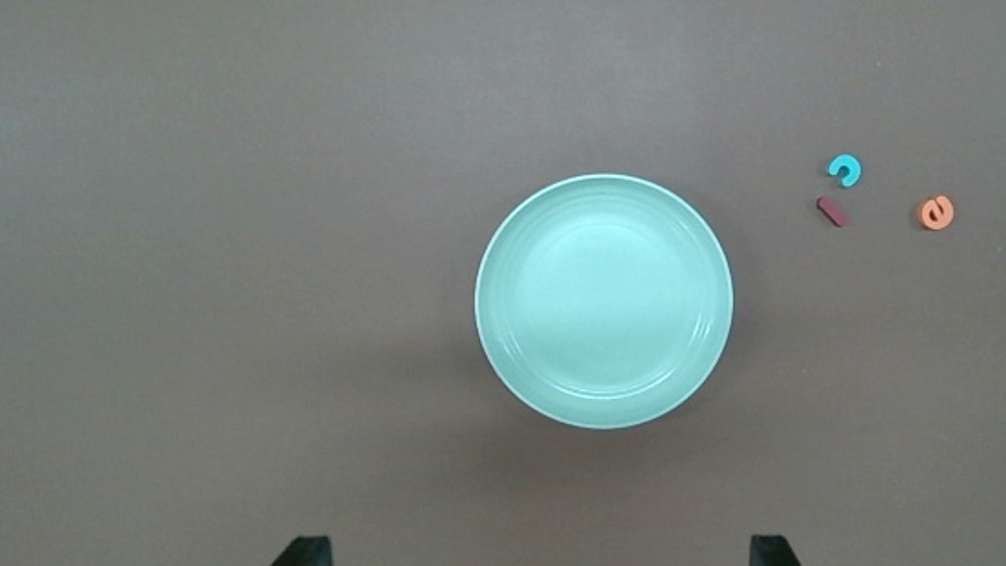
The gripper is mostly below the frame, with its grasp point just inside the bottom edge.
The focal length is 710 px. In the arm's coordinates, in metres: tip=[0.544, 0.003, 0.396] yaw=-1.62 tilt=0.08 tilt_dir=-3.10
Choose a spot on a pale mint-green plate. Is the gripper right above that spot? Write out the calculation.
Pale mint-green plate: at (604, 277)
Where the gripper would land: (571, 279)
Gap right in the picture ≈ 0.026 m
Gap up in the picture ≈ 0.001 m
Picture right, in the arm's axes = (cos(yaw), sin(yaw)) = (cos(-1.62), sin(-1.62)) = (-0.049, -0.999)
Picture up, in the arm's axes = (-sin(yaw), cos(yaw)) = (0.999, -0.049)
Move = gap right × picture right + gap up × picture up = 0.026 × (-0.049, -0.999) + 0.001 × (0.999, -0.049) = (0.000, -0.026) m
Goal = tip + move = (0.544, 0.003) + (0.000, -0.026) = (0.544, -0.023) m
Distance to move = √(0.000² + (-0.026)²) = 0.026 m
Lined up (within 0.02 m)? 0.026 ≥ 0.02, so no
